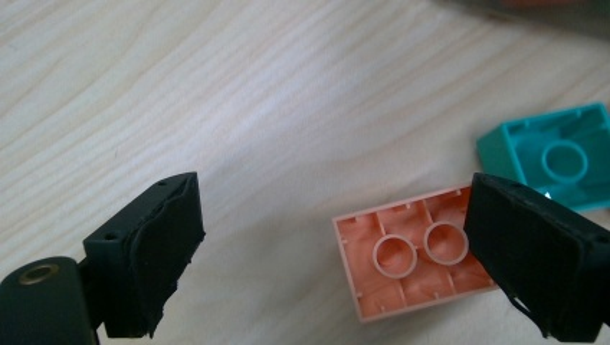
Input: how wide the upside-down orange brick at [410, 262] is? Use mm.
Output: Roughly 39 mm.
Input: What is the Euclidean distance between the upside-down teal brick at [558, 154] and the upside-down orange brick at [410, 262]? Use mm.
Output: Roughly 59 mm.
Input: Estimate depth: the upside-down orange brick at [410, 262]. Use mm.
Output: Roughly 102 mm.
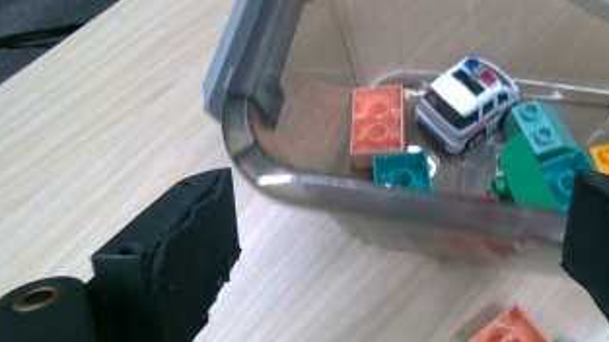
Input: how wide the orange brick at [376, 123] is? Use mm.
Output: Roughly 32 mm.
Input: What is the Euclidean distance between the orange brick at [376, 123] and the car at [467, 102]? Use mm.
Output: Roughly 56 mm.
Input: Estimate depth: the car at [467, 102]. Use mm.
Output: Roughly 236 mm.
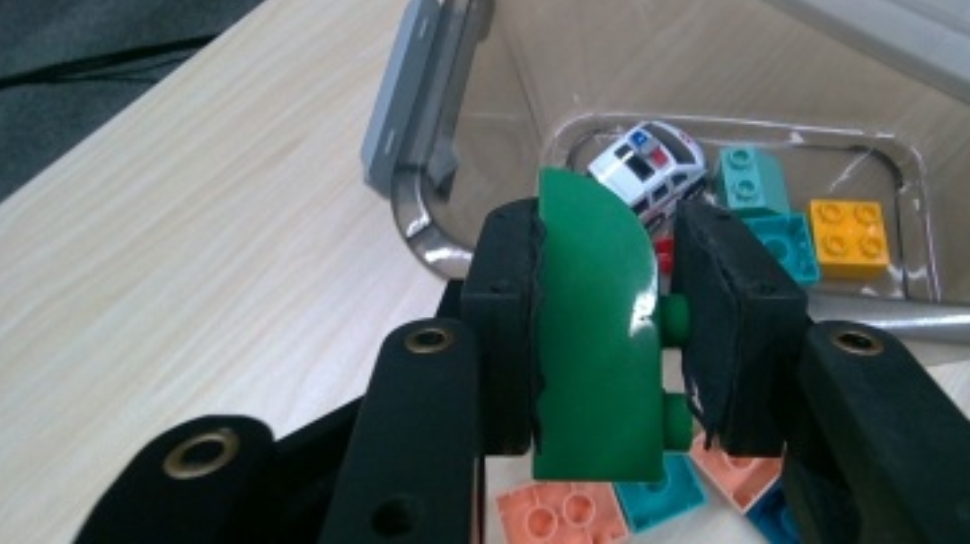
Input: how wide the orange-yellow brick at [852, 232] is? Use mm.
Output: Roughly 30 mm.
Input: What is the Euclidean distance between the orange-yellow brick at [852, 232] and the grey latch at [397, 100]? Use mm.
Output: Roughly 205 mm.
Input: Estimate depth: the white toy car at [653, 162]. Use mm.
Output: Roughly 270 mm.
